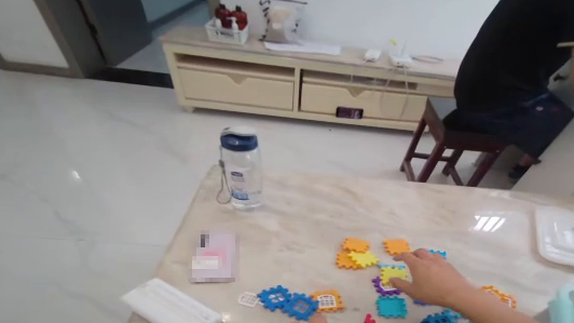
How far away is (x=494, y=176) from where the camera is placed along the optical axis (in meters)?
1.704

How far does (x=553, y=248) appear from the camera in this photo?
65.8 cm

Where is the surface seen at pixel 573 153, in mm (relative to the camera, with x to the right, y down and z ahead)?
(956, -55, 1085)

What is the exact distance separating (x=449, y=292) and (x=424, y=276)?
0.052 m

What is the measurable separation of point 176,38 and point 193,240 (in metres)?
1.524

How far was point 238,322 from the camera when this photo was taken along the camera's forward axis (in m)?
0.480

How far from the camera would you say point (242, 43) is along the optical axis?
1902 mm

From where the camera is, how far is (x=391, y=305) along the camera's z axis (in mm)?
510

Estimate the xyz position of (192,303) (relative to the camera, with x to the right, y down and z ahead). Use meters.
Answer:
(-0.150, 0.283, 0.496)

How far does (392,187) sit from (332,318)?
1.645 ft

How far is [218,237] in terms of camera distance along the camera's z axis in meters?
0.662

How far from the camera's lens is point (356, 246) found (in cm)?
64.4

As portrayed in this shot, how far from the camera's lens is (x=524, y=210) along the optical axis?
79.7 centimetres

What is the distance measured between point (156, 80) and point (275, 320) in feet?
8.877

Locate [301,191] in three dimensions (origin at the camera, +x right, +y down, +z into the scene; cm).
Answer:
(3.4, 9.2, 84.1)

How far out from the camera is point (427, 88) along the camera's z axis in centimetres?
198.4
